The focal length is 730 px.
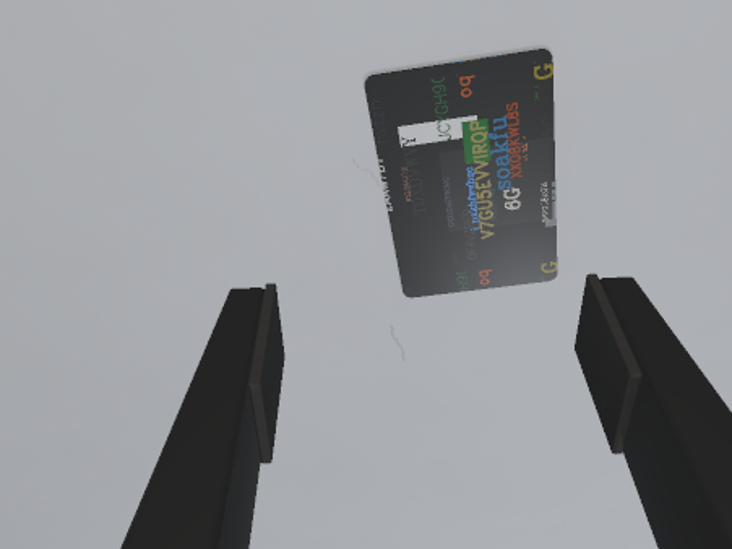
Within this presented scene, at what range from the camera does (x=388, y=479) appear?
331 mm

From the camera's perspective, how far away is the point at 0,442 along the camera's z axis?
1.041ft

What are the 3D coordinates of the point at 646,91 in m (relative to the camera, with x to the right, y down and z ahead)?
(0.082, -0.053, 0.210)

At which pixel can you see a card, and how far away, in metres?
[469, 171], 0.227 metres

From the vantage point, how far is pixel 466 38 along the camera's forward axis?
0.200 metres

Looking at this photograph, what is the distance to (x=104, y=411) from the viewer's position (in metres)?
0.304

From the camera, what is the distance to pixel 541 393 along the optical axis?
29.4 centimetres

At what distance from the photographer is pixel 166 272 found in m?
0.255

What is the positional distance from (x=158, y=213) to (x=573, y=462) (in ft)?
0.673

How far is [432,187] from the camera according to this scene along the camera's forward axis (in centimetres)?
23.1

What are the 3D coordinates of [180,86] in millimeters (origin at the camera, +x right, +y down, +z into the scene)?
(-54, -55, 210)

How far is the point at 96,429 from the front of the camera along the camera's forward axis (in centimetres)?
31.1
